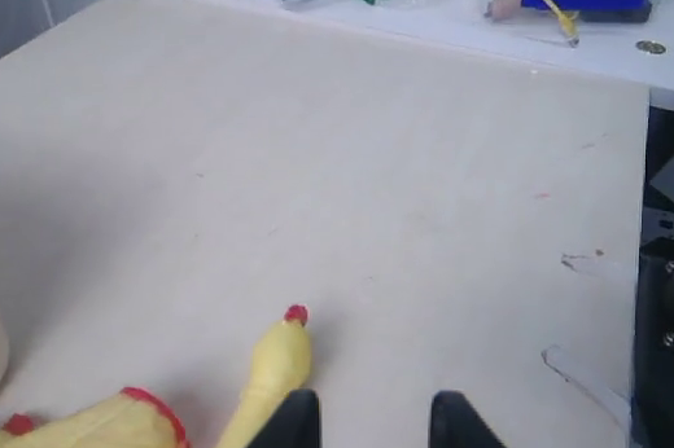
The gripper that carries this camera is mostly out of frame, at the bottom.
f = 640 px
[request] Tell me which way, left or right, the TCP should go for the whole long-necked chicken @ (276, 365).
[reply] From what I can see, left.
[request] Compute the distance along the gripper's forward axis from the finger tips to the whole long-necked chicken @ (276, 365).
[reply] The whole long-necked chicken @ (276, 365): 231 mm.
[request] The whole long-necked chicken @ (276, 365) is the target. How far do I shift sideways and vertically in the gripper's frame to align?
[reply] Shift 57 mm left and 116 mm down.
